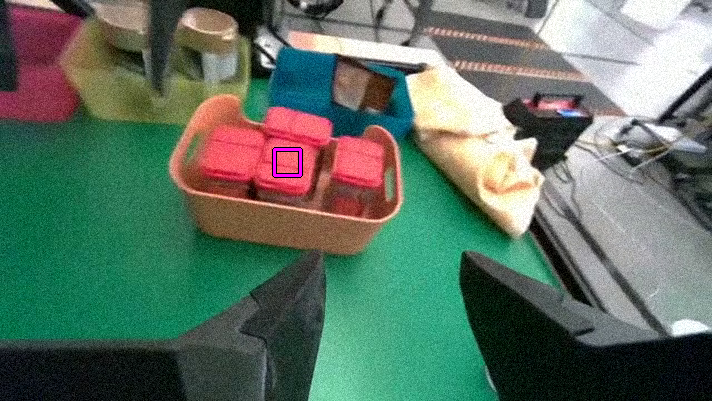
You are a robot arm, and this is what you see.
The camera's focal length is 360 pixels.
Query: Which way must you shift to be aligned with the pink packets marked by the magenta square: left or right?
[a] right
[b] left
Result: [b] left
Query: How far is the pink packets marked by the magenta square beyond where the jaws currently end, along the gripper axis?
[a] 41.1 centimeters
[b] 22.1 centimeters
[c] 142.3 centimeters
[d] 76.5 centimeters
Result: [b] 22.1 centimeters
